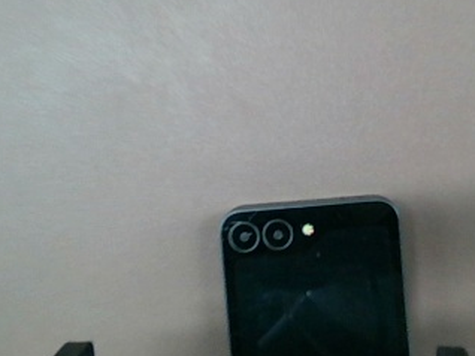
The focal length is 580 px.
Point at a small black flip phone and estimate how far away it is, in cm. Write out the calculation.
Pixel: (315, 305)
Endpoints: (228, 312), (403, 297)
Apparent size = sqrt((403 - 228)^2 + (312 - 297)^2) = 176 px
Physical size: about 7.0 cm
Distance from the camera = focal length * physical size / apparent size = 580 * 7.0 / 176 = 23.1 cm
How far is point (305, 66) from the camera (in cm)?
24.0
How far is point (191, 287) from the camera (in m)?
0.242
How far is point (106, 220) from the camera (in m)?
0.242
